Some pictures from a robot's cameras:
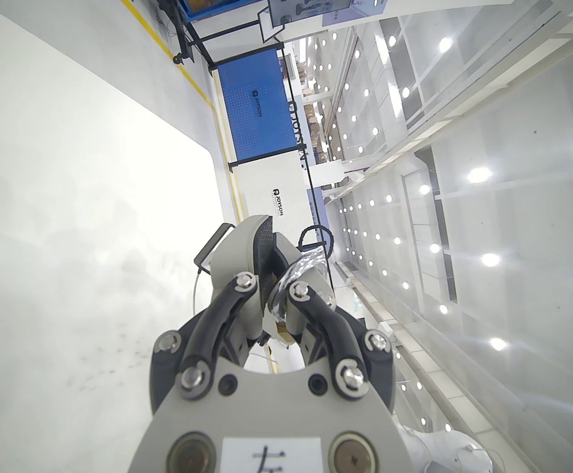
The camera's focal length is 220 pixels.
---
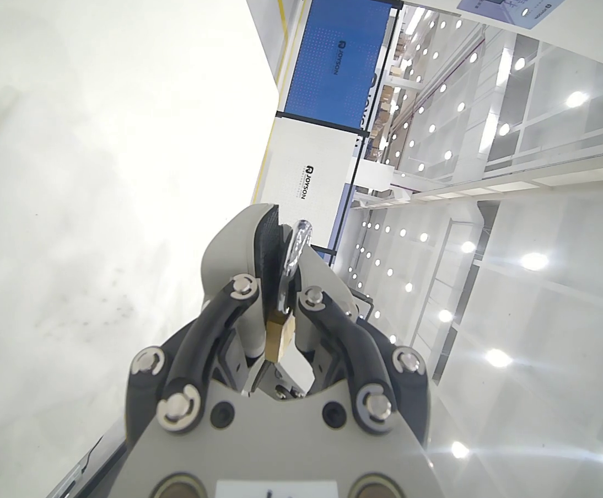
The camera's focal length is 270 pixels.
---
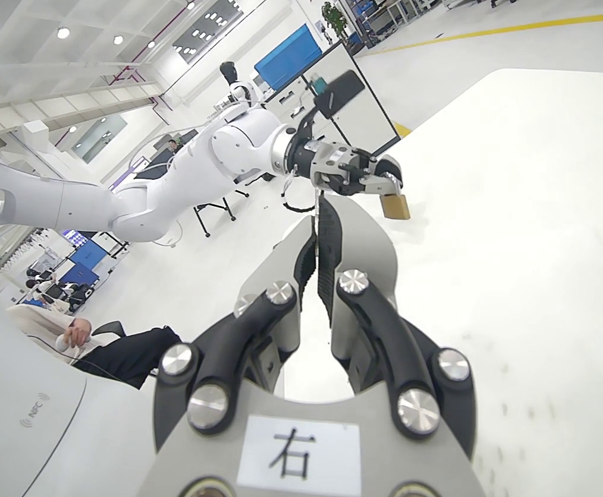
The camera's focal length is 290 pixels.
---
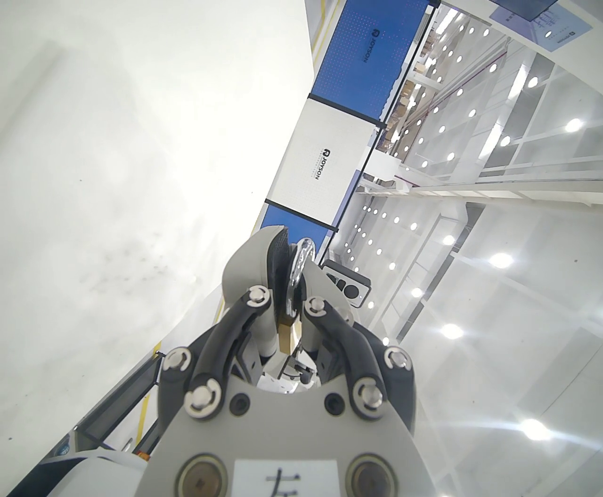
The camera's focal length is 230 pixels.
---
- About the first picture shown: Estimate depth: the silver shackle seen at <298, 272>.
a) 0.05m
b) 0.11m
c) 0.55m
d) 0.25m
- b) 0.11m
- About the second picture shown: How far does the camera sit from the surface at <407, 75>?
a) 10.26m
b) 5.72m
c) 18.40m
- b) 5.72m
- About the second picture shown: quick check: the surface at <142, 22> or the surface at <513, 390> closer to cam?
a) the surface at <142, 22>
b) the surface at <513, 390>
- a) the surface at <142, 22>
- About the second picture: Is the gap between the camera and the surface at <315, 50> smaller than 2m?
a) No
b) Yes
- a) No
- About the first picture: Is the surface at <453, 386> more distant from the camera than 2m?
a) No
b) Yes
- b) Yes
